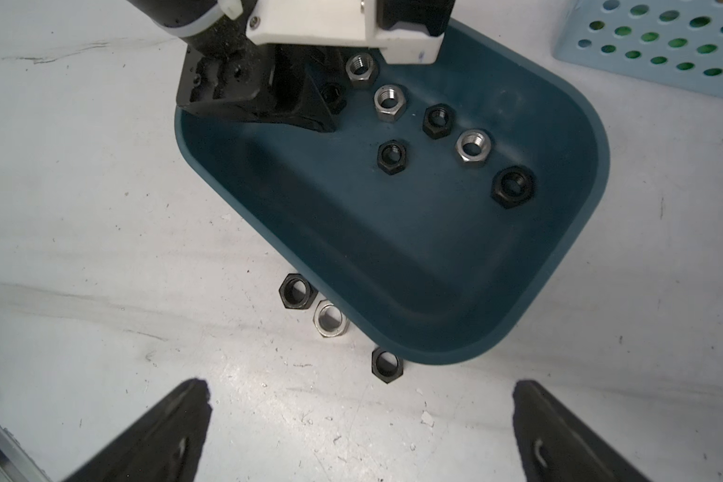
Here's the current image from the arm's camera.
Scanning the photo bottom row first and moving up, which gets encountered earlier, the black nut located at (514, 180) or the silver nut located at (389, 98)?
the black nut
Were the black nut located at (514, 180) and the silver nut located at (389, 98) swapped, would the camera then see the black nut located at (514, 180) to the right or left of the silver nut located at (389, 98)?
left
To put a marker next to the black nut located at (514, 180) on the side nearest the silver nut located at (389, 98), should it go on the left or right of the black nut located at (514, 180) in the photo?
left
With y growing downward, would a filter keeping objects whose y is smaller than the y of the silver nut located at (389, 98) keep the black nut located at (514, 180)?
no
